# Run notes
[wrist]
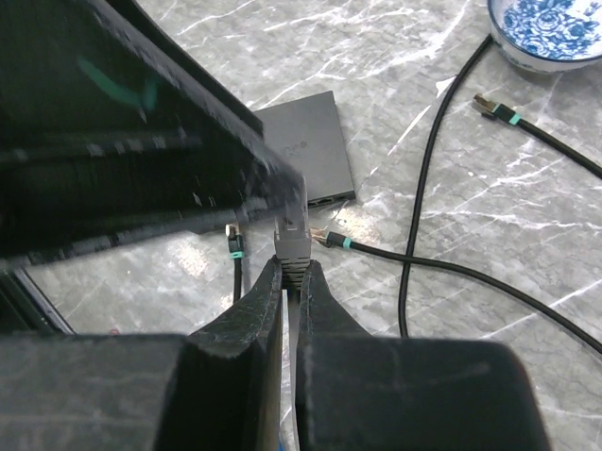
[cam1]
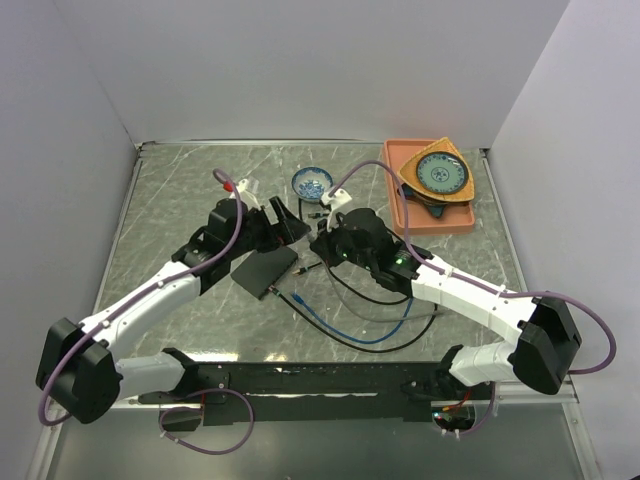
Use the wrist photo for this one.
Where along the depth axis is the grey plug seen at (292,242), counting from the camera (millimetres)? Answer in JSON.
{"answer_mm": 134}

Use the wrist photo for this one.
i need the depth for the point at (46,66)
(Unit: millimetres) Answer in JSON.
{"answer_mm": 77}

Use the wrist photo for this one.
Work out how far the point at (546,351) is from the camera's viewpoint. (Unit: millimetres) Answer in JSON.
{"answer_mm": 283}

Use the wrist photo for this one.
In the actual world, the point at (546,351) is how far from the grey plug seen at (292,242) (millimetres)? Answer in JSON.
{"answer_mm": 262}

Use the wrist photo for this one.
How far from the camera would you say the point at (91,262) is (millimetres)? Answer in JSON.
{"answer_mm": 383}

